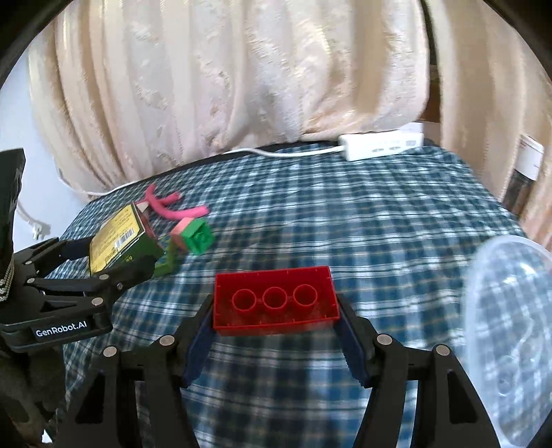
Q1. If the rule is 'grab the white power strip unless it is closer to the camera than the red translucent plastic building brick at pixel (x=282, y=301)', should the white power strip be grabbed?
A1. yes

Q2. Someone sharing the camera's viewpoint is told to glance toward the white power strip. With 12 o'clock straight ahead, should they glance nearer 9 o'clock or 3 o'clock?
A2. 3 o'clock

Q3. If someone blew on the white power strip from the side facing the middle of the photo, which way would it drift in the image, right or left?
A3. right

Q4. If the screen darkens row by row starting at the top, which of the red translucent plastic building brick at pixel (x=282, y=301) or the white power strip goes dark first?
A4. the white power strip

Q5. If an object at the centre and the blue checked cloth at pixel (x=397, y=227) were listed from right to left, would the blue checked cloth at pixel (x=397, y=227) be listed after or before the centre object?
A5. before

Q6. If the photo is cropped starting at the lower edge, would the white power strip be removed before the red translucent plastic building brick at pixel (x=282, y=301)?
A6. no

